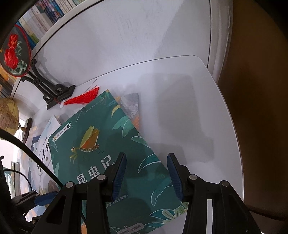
i need the depth for the white table seen at x=189, y=107 -> 147 mm
Say the depth of the spot at x=171, y=51. -> 186 mm
camera to the green book seen at x=111, y=144 distance pls -> 140 mm
For this image, determine the depth of the spot at x=162, y=192. -> 104 mm
